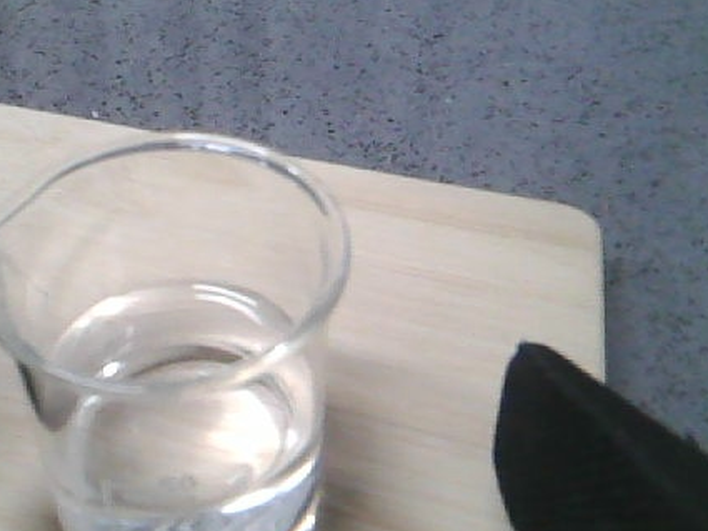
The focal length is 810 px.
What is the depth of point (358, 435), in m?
0.154
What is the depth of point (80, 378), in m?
0.093
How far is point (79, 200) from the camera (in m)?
0.125
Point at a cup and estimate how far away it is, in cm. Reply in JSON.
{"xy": [157, 287], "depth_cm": 13.8}
